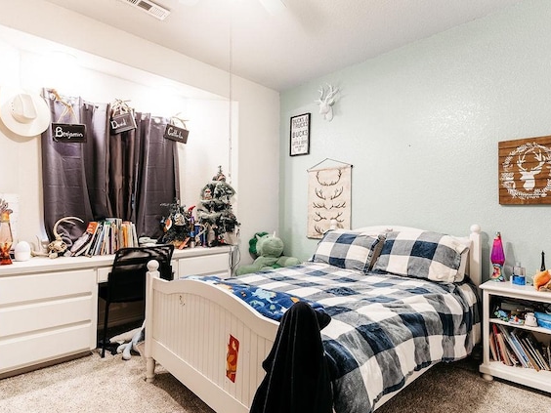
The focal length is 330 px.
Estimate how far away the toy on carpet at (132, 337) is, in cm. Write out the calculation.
Endpoints: (145, 321), (123, 359)
Physical size ≈ 33.4 cm
Apparent size = √((145 - 123)² + (359 - 321)²) = 44 px
Distance = focal length × physical size / apparent size = 330 × 33.4 / 44 = 250.5 cm
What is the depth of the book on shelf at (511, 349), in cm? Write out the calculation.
Endpoints: (497, 326), (525, 367)
Physical size ≈ 32.9 cm
Apparent size = √((525 - 497)² + (367 - 326)²) = 50 px
Distance = focal length × physical size / apparent size = 330 × 32.9 / 50 = 217.1 cm
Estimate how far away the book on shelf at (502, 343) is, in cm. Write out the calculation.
Endpoints: (492, 325), (514, 365)
Physical size ≈ 30.3 cm
Apparent size = √((514 - 492)² + (365 - 325)²) = 46 px
Distance = focal length × physical size / apparent size = 330 × 30.3 / 46 = 217.4 cm
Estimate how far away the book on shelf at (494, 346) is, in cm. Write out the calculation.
Endpoints: (490, 332), (496, 361)
Physical size ≈ 19.9 cm
Apparent size = √((496 - 490)² + (361 - 332)²) = 30 px
Distance = focal length × physical size / apparent size = 330 × 19.9 / 30 = 218.9 cm
